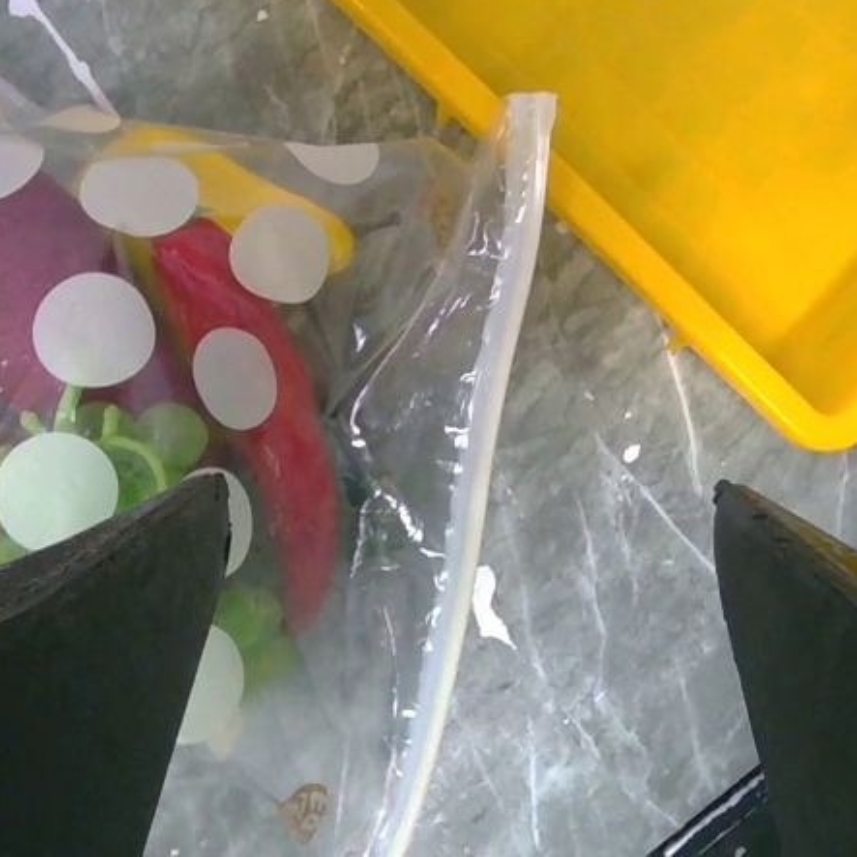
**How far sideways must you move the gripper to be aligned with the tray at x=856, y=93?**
right by 15.2 centimeters

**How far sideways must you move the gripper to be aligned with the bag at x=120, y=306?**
left by 9.2 centimeters

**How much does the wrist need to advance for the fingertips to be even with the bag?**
approx. 7.0 centimeters

